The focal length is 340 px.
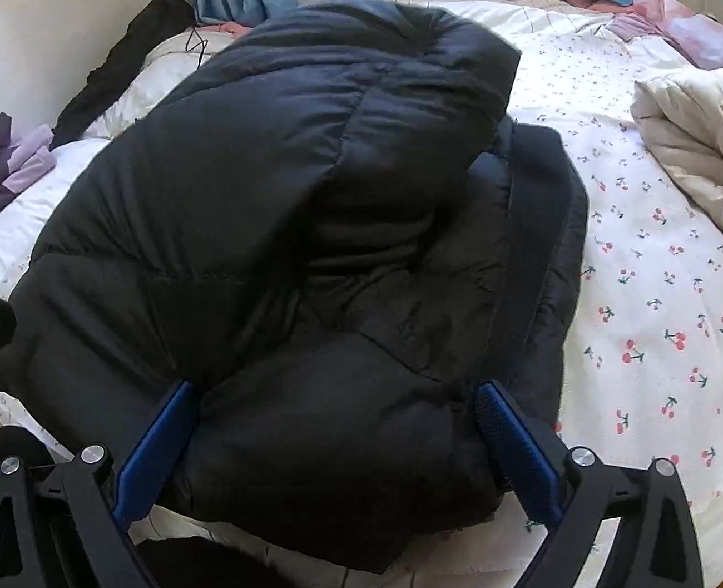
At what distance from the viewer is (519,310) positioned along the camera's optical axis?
133 millimetres

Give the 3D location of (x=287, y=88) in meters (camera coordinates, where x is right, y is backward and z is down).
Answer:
(-0.030, -0.123, -0.086)

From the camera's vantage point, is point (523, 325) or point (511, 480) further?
point (523, 325)

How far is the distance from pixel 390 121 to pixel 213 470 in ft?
0.450

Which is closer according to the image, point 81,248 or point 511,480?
point 511,480

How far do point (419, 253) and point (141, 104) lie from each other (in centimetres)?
98.4

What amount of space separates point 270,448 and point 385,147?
0.110m

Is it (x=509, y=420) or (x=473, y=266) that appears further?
(x=473, y=266)

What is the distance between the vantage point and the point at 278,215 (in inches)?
4.37

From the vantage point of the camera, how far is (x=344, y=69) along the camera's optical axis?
0.427ft

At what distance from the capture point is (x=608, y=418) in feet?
0.454

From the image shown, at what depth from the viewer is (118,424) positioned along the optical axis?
9.1 cm

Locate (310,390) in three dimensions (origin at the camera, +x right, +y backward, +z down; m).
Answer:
(-0.016, -0.103, 0.030)

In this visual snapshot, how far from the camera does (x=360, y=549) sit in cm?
9.8

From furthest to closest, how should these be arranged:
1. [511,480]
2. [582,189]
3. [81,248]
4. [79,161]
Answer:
[79,161], [582,189], [81,248], [511,480]

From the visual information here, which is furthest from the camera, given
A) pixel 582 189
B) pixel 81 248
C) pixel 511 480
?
pixel 582 189

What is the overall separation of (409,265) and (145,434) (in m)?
0.116

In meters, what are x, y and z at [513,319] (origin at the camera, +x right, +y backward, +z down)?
(0.062, -0.131, 0.011)

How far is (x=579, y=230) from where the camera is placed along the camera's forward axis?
16.2cm

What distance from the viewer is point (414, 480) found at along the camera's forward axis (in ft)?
0.311

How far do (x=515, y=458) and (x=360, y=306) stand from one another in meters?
0.076

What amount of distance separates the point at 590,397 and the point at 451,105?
0.160 m

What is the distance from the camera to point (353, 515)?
0.094m
